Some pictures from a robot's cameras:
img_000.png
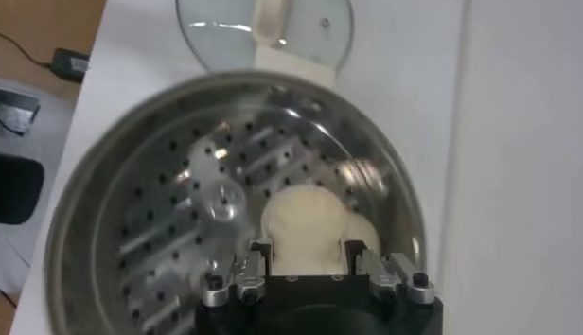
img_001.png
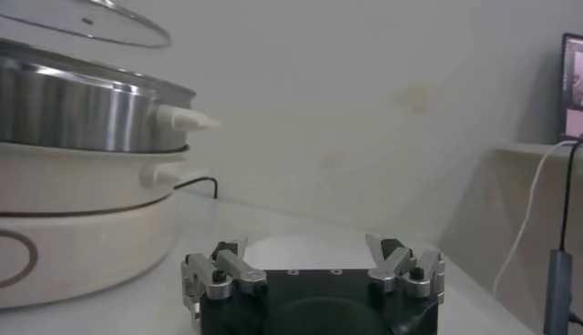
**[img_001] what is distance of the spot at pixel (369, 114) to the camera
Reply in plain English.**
Relative to the camera, the spot at pixel (369, 114) sits at a depth of 67.6 centimeters.

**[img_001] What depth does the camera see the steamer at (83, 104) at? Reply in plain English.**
The steamer at (83, 104) lies at roughly 25.0 centimeters from the camera.

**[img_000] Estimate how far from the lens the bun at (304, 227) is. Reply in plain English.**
Seen from the camera, the bun at (304, 227) lies at a depth of 22.4 centimeters.

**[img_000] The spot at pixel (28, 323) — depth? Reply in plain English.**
The distance between the lens and the spot at pixel (28, 323) is 37.8 centimeters.

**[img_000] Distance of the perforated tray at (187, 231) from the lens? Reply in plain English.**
The picture puts the perforated tray at (187, 231) at a depth of 29.5 centimeters.

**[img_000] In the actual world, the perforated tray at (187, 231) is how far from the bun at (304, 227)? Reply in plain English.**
Straight-line distance, the perforated tray at (187, 231) to the bun at (304, 227): 13.0 centimeters.

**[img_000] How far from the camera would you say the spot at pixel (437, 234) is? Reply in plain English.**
The distance from the camera to the spot at pixel (437, 234) is 52.0 centimeters.

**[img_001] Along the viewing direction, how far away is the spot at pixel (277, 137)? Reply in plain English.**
The camera's distance to the spot at pixel (277, 137) comes out to 68.8 centimeters.

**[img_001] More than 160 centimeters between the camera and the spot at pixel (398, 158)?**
no

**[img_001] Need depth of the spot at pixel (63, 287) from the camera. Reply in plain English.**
The distance from the camera to the spot at pixel (63, 287) is 27.4 centimeters.

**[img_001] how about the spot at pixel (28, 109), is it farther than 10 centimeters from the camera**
yes

